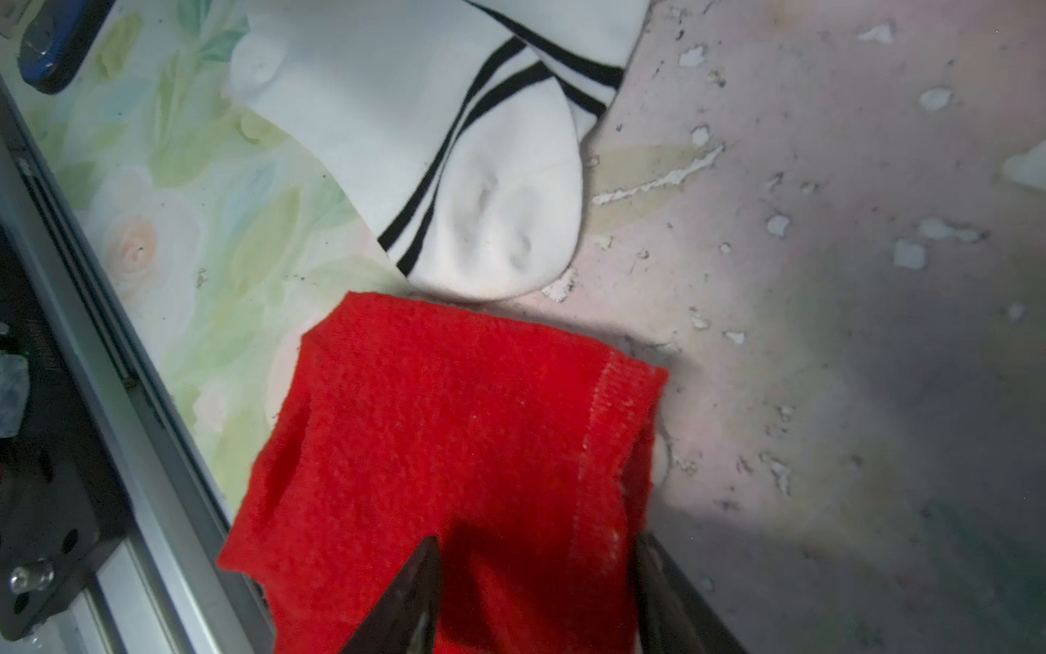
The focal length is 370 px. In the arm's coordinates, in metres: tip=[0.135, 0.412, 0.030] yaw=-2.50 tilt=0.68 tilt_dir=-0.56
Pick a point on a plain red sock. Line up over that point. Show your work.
Plain red sock: pixel (441, 430)
Spot straight below the gripper: (528, 547)
Error right in the picture ≈ -0.025 m
Error up in the picture ≈ 0.026 m
Picture right, in the arm's axes = (cos(yaw), sin(yaw)) = (cos(-2.50), sin(-2.50)) = (-0.801, -0.598)
Picture up, in the arm's axes = (-sin(yaw), cos(yaw)) = (0.598, -0.801)
Move = error right × picture right + error up × picture up = -0.025 × (-0.801, -0.598) + 0.026 × (0.598, -0.801) = (0.036, -0.006) m
Target = tip + move = (0.135, 0.412) + (0.036, -0.006) = (0.171, 0.406) m
Length of the move = √(0.036² + (-0.006)²) = 0.036 m
Lined up before moving (within 0.02 m)? 0.036 ≥ 0.02, so no
